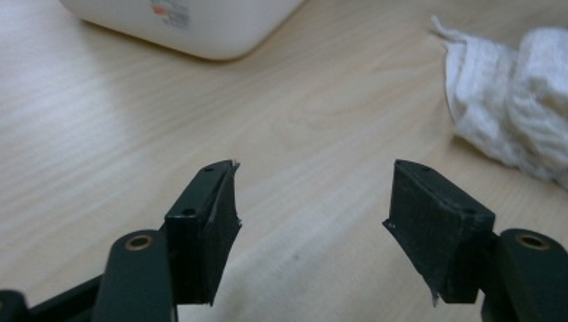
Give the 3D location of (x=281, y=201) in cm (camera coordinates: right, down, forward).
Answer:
(-0.1, 1.9, 15.0)

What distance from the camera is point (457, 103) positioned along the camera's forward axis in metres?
0.208

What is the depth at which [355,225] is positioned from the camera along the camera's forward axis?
0.145 metres

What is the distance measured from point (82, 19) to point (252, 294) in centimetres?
23.8

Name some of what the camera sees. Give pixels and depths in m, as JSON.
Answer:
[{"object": "small printed label", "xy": [166, 7], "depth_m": 0.193}]

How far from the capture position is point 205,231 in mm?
72

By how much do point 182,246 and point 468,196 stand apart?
0.069 m

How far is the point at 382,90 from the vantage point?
0.212 metres

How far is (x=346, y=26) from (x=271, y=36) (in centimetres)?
6.9

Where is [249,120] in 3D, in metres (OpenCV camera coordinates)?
(-0.020, -0.024, 0.185)

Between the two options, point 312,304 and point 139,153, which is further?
point 139,153

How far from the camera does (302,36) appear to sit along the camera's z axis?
0.829 feet

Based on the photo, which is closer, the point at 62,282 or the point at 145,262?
the point at 145,262

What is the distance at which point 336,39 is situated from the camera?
0.829 ft

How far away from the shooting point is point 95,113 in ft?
0.599

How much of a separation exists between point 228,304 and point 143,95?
0.457 ft

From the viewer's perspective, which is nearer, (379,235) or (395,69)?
(379,235)

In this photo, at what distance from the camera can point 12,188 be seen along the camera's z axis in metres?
0.147
